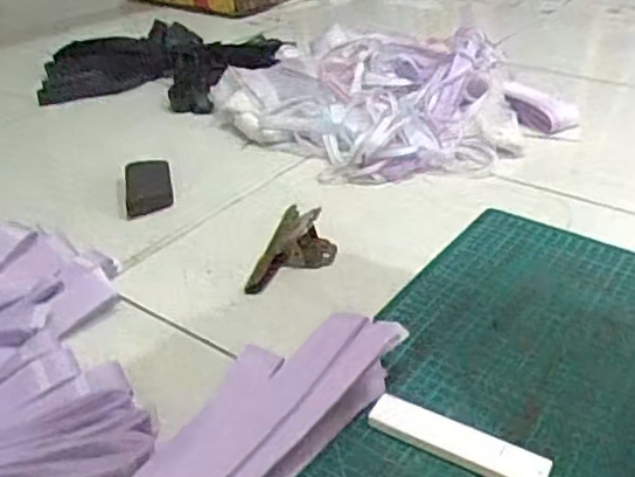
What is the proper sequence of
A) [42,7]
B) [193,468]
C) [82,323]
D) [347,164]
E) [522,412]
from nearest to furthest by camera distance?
[193,468] < [522,412] < [82,323] < [347,164] < [42,7]

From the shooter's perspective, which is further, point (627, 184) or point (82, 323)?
point (627, 184)

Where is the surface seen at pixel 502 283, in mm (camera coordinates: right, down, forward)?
(163, 40, 597)

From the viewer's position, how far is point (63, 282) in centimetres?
56.1

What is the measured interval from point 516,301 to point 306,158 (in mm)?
322

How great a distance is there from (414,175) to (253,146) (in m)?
0.204

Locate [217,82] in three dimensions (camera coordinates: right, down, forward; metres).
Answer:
(-0.133, -0.208, 0.904)

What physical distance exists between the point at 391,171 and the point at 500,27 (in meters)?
0.911

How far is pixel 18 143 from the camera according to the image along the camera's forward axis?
2.788 ft

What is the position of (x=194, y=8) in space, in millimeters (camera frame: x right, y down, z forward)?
(-241, -448, 1322)

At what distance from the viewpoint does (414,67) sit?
887 millimetres

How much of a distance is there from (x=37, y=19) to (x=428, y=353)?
48.23 inches

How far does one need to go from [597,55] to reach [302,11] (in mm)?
661

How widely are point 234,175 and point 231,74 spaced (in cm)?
20.4

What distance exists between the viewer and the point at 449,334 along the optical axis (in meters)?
0.541

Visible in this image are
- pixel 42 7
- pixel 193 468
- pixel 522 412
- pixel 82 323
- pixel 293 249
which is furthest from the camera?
pixel 42 7

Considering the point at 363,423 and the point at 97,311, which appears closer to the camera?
the point at 363,423

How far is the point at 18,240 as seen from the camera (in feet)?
1.937

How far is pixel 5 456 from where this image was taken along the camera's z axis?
404 mm

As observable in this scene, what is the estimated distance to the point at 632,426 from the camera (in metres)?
0.463

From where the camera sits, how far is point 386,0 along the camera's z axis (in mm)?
1456

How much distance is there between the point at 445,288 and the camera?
588mm

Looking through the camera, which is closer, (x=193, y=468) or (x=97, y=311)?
(x=193, y=468)
